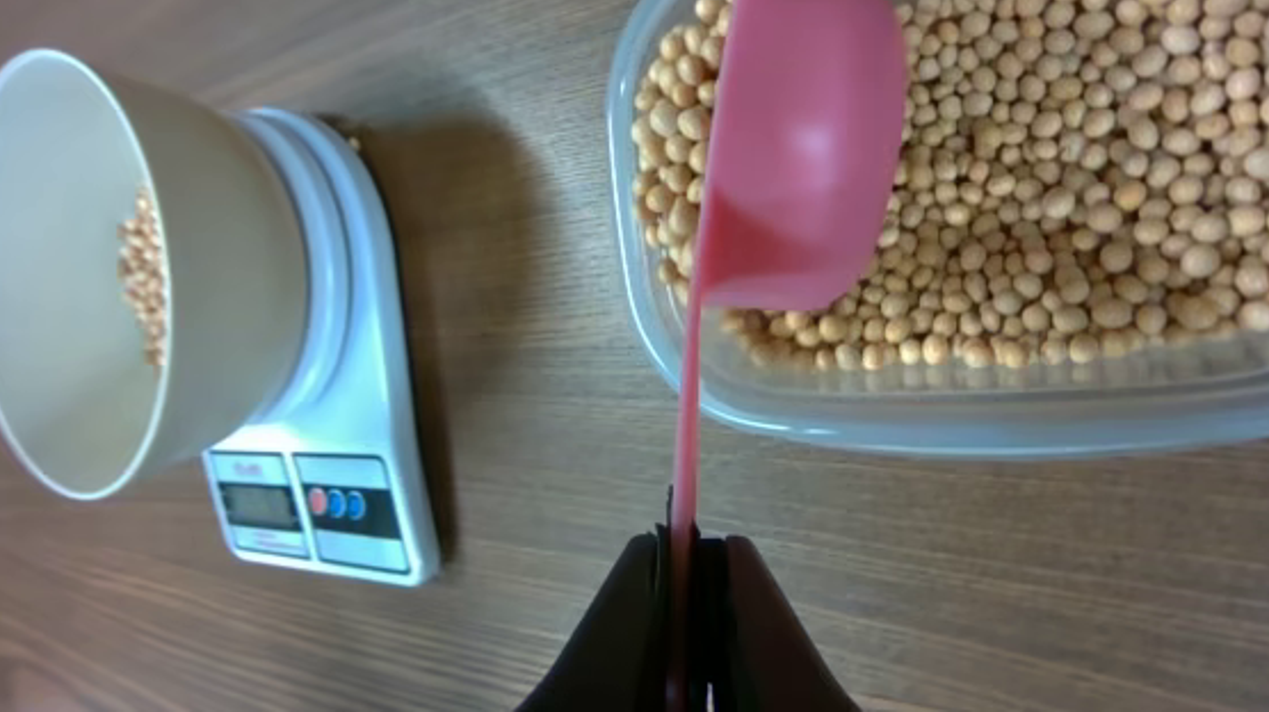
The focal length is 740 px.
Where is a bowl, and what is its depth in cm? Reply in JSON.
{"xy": [85, 138], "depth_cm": 31.4}
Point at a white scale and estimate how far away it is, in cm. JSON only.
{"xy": [318, 487], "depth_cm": 34.0}
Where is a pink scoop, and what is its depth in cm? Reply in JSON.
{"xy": [815, 71], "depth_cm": 12.8}
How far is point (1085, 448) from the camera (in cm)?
13.9
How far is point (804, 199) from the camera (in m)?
0.130
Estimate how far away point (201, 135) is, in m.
0.263
